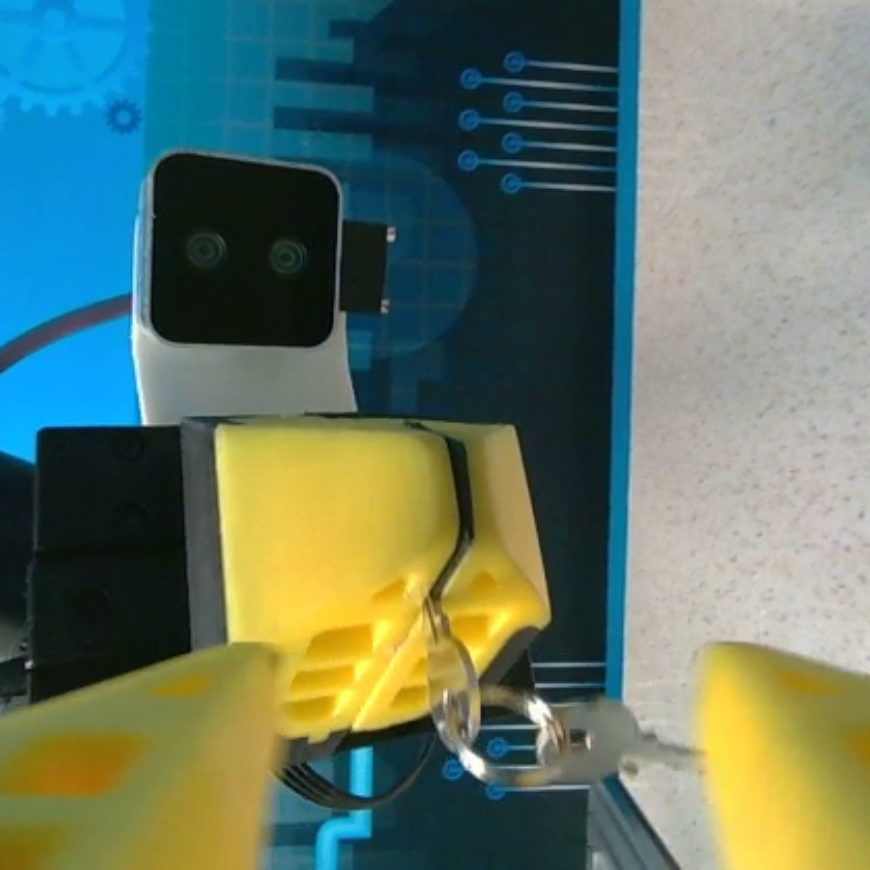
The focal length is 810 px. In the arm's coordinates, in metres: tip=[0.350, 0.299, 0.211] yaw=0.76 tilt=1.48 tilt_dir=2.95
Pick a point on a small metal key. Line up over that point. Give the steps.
Small metal key: pixel (614, 736)
Spot straight below the gripper: right of the image
Offset right in the image ≈ -0.019 m
Offset up in the image ≈ -0.004 m
Image right, in the arm's axes = (cos(yaw), sin(yaw)) = (cos(0.76), sin(0.76)) = (0.725, 0.689)
Image up, in the arm's axes = (-sin(yaw), cos(yaw)) = (-0.689, 0.725)
Move = offset right × image right + offset up × image up = -0.019 × (0.725, 0.689) + (-0.004) × (-0.689, 0.725) = (-0.011, -0.016) m
New position = tip + move = (0.350, 0.299) + (-0.011, -0.016) = (0.339, 0.283) m
Length of the move = √((-0.011)² + (-0.016)²) = 0.019 m
Lined up already (within 0.02 m)? 0.019 < 0.02, so yes
